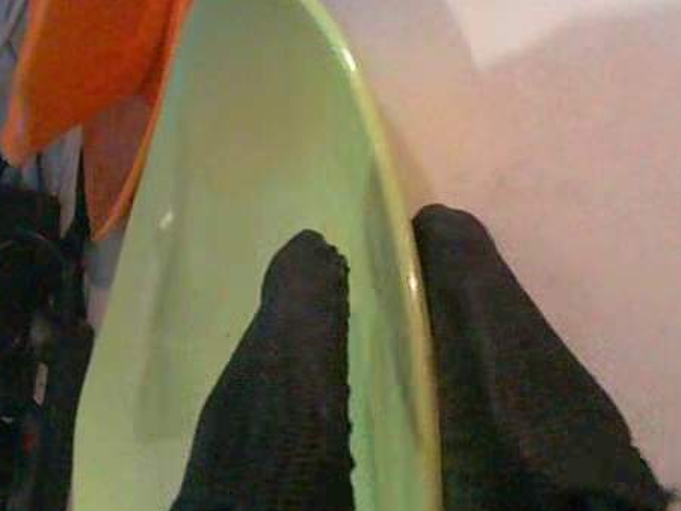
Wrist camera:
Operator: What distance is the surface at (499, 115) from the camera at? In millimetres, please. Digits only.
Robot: 109
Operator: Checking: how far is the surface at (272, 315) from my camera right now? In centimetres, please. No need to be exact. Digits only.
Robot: 8
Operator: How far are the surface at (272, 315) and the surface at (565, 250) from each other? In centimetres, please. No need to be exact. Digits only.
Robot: 5
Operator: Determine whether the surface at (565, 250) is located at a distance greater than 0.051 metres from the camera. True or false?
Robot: True
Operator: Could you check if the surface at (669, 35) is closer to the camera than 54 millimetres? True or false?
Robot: False
